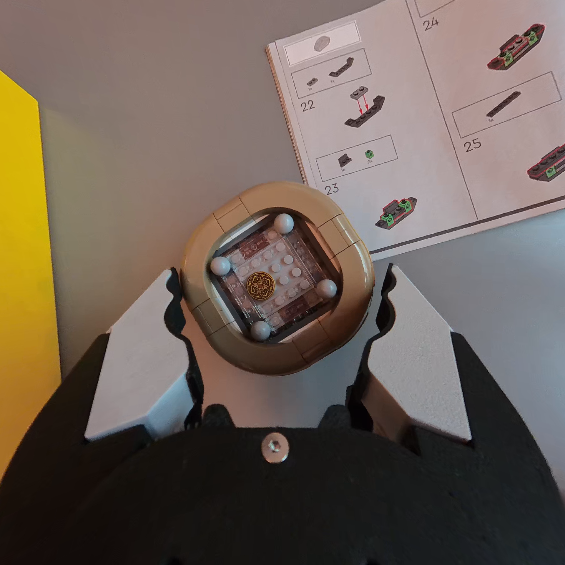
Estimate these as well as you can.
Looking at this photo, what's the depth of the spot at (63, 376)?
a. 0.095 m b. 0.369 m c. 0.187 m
c
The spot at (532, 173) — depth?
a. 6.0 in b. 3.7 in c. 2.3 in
a
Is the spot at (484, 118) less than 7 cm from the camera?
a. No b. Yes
a
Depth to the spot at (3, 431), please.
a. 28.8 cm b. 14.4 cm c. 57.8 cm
b
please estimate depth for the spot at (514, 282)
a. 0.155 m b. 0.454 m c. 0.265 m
a
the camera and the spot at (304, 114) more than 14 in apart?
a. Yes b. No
b
